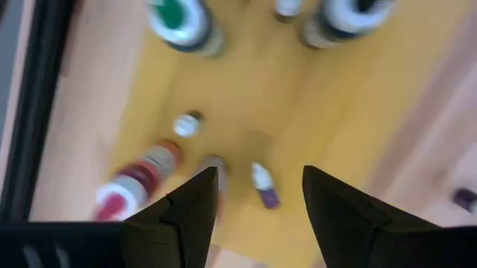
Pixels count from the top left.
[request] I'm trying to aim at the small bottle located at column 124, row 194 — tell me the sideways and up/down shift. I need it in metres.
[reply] 0.089 to the left, 0.038 down
